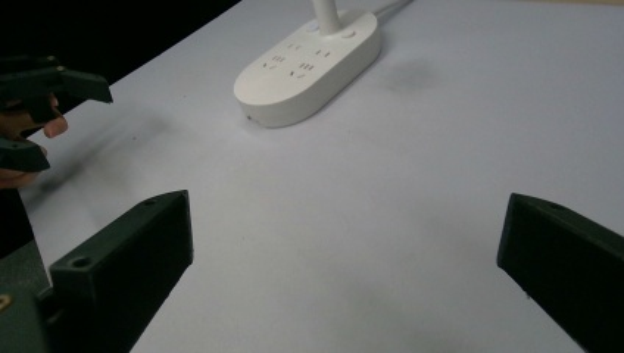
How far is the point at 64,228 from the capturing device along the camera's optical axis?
1.013 ft

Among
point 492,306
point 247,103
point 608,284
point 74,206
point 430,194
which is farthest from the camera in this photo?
point 74,206

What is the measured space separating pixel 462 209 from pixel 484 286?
1.97 inches

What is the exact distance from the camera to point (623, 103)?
0.219m

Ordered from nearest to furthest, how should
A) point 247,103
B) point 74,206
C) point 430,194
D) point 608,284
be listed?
1. point 608,284
2. point 430,194
3. point 247,103
4. point 74,206

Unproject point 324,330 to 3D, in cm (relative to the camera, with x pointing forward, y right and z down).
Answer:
(18.2, 0.7, 8.8)

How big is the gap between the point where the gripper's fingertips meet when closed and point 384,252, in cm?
10.6

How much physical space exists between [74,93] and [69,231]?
0.434ft

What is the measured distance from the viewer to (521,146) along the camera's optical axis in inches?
8.71

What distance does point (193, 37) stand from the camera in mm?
546

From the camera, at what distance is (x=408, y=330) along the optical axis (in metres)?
0.170

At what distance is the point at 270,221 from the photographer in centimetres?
24.4

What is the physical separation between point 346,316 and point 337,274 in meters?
0.027

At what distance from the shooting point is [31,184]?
378 millimetres

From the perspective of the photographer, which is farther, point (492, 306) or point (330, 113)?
point (330, 113)

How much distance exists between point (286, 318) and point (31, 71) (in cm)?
31.7

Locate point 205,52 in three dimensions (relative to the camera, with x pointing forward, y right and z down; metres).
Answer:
(0.490, -0.163, -0.191)

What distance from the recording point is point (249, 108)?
30.7cm

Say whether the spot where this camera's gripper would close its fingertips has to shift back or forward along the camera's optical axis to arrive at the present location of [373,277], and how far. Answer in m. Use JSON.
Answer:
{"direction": "forward", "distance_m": 0.081}

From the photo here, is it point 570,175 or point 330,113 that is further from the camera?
point 330,113

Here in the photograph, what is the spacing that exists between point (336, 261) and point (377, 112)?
0.144 meters

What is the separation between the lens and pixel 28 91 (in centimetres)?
28.0

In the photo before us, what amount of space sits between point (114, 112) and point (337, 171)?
1.186ft

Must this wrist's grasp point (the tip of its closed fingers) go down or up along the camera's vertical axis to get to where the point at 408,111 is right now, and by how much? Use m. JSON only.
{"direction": "up", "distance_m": 0.063}

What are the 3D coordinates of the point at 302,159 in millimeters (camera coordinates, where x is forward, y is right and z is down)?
(277, -8, -14)

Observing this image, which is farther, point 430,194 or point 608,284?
point 430,194

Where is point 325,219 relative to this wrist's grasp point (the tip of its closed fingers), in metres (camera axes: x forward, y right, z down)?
(0.118, 0.002, 0.025)
